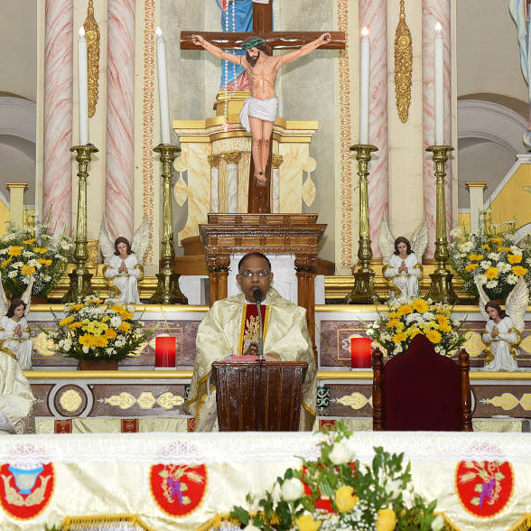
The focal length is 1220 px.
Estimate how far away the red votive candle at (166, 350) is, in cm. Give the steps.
Edges: (165, 335), (165, 368)
True size ≈ 22.1 cm
Apparent size = 368 − 335 = 33 px
Depth = focal length × true size ÷ apparent size = 1220 × 22.1 ÷ 33 = 817.0 cm
